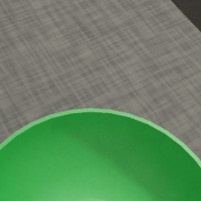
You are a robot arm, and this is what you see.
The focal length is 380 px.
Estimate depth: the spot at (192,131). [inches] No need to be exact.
13 in.
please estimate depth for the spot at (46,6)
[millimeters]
403 mm.
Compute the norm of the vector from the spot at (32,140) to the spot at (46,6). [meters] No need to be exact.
0.18 m.
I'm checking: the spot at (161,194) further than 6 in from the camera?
Yes.
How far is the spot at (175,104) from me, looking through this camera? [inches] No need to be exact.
14 in.
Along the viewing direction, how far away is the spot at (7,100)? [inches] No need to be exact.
13 in.
